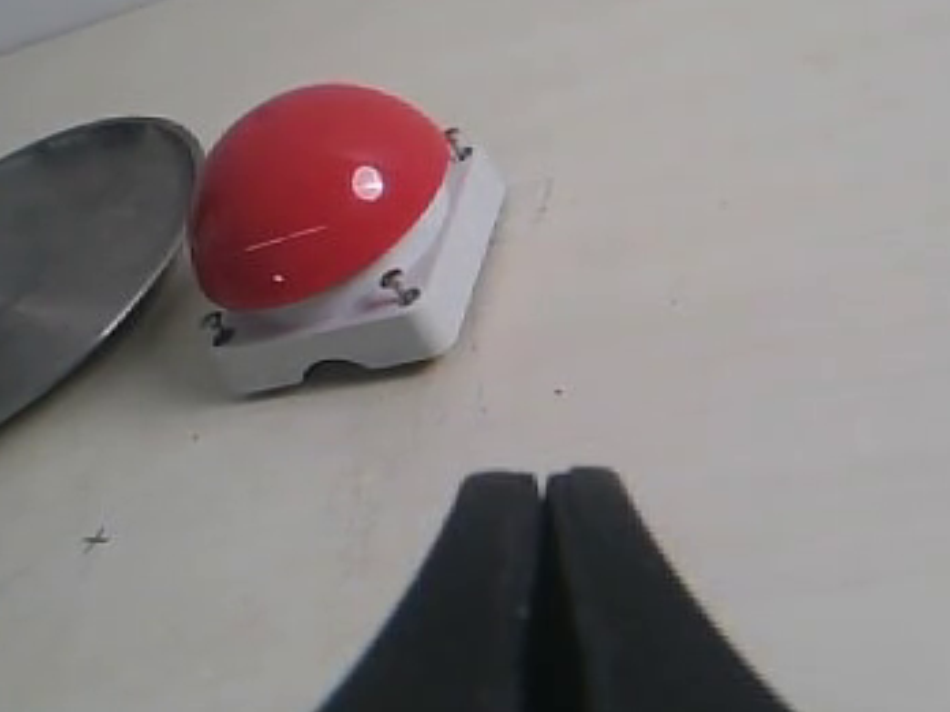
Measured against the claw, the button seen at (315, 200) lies left.
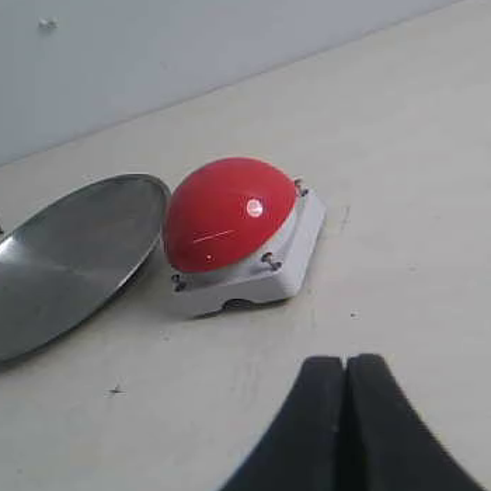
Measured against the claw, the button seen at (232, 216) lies left.
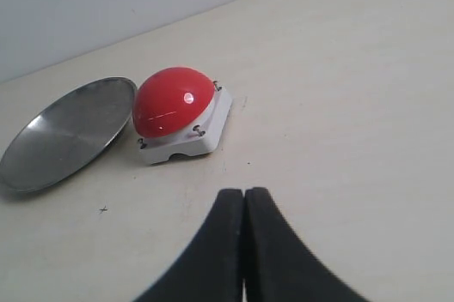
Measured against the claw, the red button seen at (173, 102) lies left.
